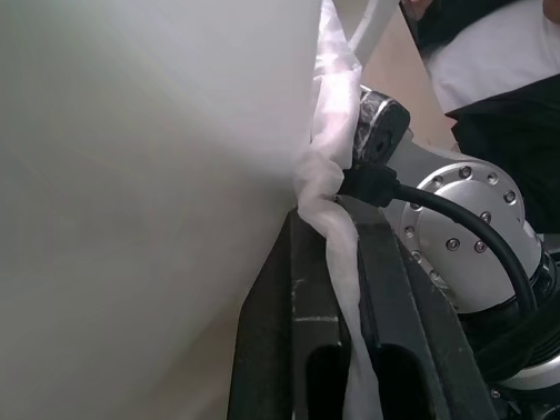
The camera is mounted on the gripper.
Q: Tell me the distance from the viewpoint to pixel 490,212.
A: 177 mm, roughly.
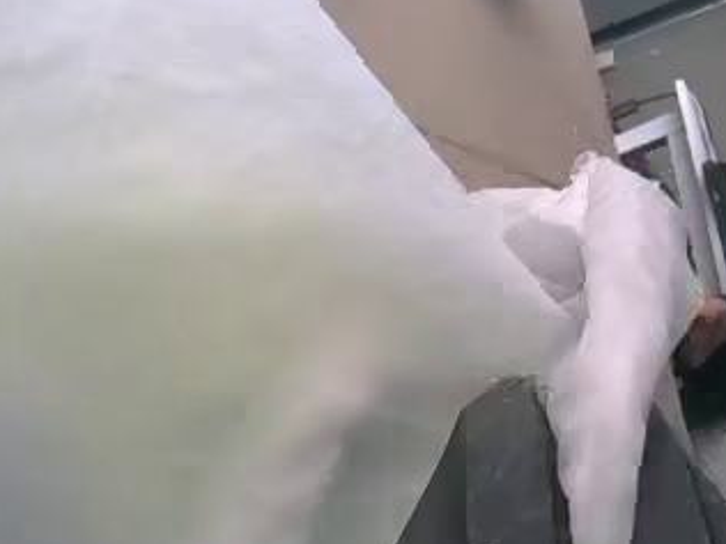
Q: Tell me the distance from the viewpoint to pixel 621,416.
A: 73 mm, roughly.
